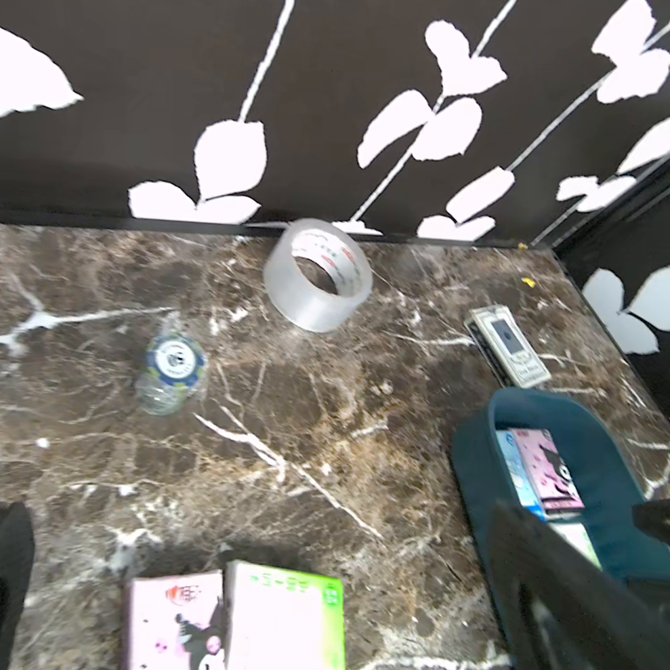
With the gripper opened to 6 cm, will the translucent grey tape roll fit between the fingers? Answer: no
Need depth of the translucent grey tape roll from the camera. Round it. Answer: The depth is 48 cm.
